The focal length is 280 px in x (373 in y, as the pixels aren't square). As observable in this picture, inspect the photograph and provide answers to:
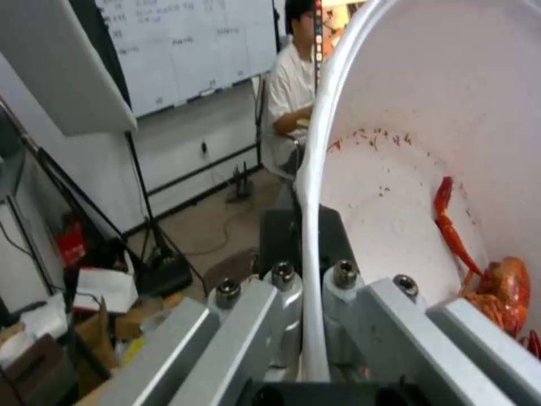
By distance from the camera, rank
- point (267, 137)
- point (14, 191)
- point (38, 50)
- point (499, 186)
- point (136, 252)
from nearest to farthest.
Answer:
point (499, 186) → point (38, 50) → point (14, 191) → point (267, 137) → point (136, 252)

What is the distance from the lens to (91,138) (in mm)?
2264

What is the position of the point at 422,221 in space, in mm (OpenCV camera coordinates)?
(114, 10, 204)

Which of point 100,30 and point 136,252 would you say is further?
point 136,252

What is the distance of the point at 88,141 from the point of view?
2.258 m

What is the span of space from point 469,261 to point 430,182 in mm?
50

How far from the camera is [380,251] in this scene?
0.192 m

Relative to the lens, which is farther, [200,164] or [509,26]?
[200,164]

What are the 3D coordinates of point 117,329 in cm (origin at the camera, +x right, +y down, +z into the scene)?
(-85.0, 53.1, 152.1)

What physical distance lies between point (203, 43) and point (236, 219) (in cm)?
124.4

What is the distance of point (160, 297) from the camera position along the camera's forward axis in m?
1.816

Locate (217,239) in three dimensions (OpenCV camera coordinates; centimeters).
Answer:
(-45.0, 23.7, 239.5)

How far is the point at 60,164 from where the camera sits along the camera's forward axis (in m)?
2.183

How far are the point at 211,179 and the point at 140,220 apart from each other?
767 mm

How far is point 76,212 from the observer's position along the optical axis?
219.1 cm

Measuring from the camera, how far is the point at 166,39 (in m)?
2.288

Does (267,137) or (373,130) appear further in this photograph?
(267,137)

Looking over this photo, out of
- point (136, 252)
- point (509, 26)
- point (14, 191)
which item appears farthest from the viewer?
point (136, 252)

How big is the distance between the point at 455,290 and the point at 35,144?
2587 millimetres

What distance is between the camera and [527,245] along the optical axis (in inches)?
7.64

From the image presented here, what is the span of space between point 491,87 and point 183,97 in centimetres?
252.1

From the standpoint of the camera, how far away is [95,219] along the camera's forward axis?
2.415m

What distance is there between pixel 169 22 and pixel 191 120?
673mm
